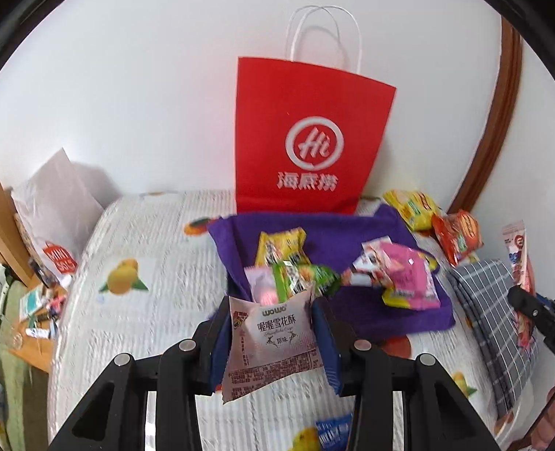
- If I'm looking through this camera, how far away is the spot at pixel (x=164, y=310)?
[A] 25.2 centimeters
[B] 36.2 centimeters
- [A]
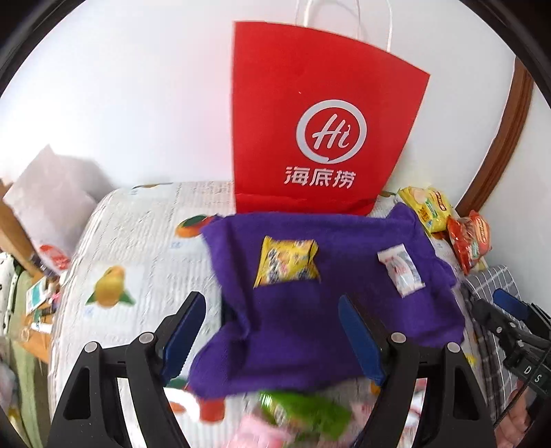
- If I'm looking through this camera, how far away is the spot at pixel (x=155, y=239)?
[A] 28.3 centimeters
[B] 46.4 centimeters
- [A]
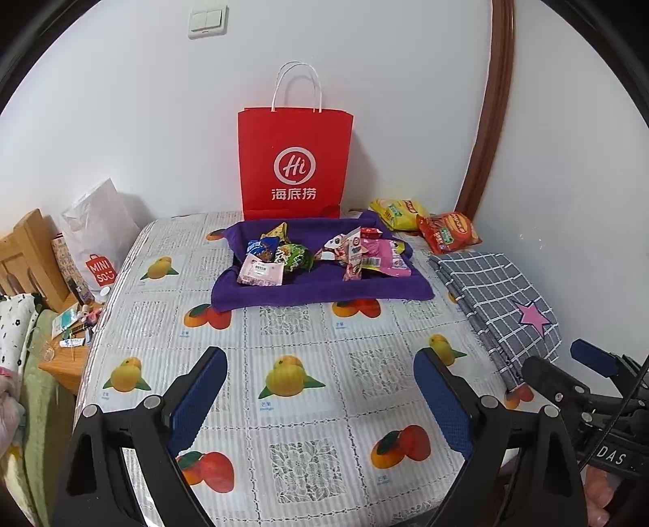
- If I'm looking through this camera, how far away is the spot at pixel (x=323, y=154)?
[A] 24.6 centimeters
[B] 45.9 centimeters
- [B]
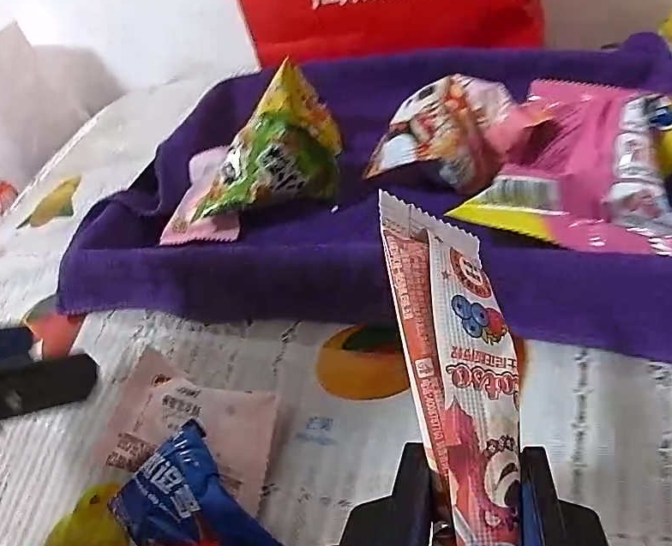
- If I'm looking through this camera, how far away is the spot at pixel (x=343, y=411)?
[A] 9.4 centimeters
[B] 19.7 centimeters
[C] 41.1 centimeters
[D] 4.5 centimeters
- [B]
